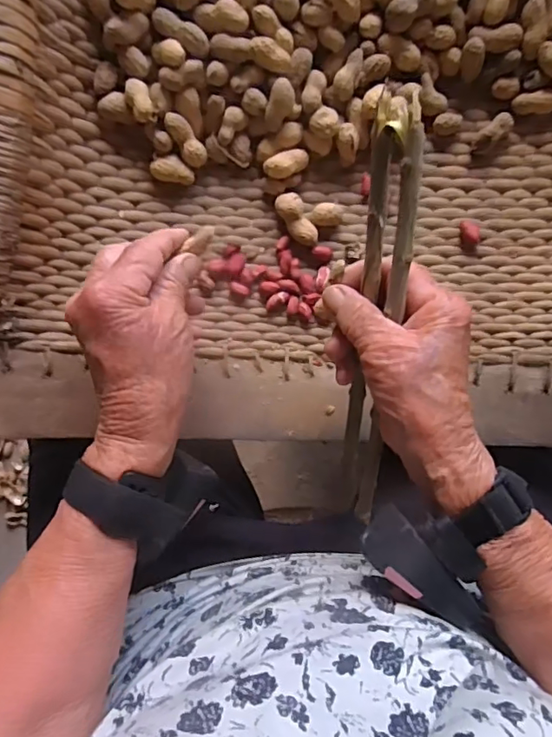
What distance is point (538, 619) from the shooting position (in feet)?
0.897

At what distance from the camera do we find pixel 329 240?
0.409 metres

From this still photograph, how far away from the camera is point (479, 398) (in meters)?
0.401

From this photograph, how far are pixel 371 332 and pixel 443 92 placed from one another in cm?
21.3

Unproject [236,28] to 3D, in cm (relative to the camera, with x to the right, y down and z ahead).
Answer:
(-2.5, -21.1, 36.9)

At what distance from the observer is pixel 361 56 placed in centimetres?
38.5

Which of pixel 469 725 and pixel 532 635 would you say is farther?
pixel 532 635

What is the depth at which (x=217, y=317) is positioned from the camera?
39.8 cm

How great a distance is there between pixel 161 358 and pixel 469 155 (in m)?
0.270

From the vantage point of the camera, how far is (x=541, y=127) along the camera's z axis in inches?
15.71

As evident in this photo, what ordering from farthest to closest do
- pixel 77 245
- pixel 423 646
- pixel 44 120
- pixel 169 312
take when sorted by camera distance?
pixel 77 245 → pixel 44 120 → pixel 169 312 → pixel 423 646

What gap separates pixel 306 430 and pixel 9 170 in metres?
0.244

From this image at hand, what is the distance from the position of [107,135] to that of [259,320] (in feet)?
0.519

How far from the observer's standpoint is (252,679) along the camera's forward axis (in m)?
0.232

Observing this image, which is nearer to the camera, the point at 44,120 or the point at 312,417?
the point at 44,120

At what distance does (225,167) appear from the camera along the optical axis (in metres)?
0.401

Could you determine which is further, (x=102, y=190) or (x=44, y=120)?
(x=102, y=190)

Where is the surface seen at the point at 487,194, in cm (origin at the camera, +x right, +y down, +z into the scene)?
(15.1, -12.1, 40.8)

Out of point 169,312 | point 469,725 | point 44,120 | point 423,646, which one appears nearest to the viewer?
point 469,725

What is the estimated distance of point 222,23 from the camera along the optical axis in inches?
14.46

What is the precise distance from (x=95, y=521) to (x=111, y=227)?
205 mm

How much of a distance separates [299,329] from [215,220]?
9.7 centimetres

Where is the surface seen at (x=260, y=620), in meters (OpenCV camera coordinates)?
(-0.008, 0.133, 0.276)
